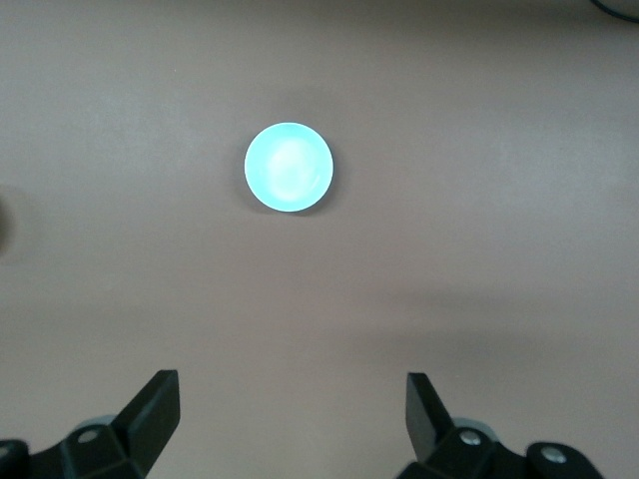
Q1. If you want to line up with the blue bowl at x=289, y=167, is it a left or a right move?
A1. Left.

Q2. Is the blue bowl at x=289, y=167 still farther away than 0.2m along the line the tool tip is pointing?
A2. Yes.

